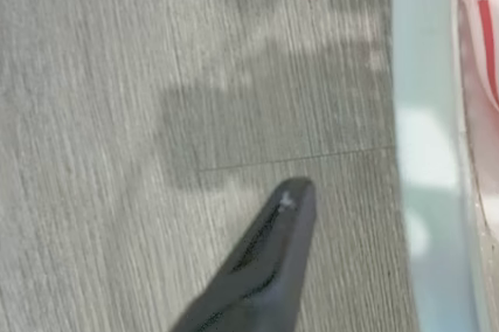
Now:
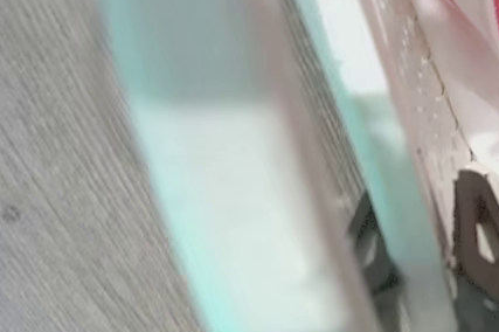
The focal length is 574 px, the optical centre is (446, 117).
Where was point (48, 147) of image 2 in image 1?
[39, 307]
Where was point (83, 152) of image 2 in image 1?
[75, 320]
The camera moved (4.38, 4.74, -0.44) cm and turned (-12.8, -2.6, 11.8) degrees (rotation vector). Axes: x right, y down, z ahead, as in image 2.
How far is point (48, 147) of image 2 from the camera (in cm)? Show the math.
Same point in image 1: (39, 307)
Lens distortion: too large to triangulate
Estimated depth ≈ 29.1 cm
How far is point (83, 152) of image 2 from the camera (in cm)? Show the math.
Same point in image 1: (75, 320)
Lens distortion: too large to triangulate
Estimated depth ≈ 29.3 cm
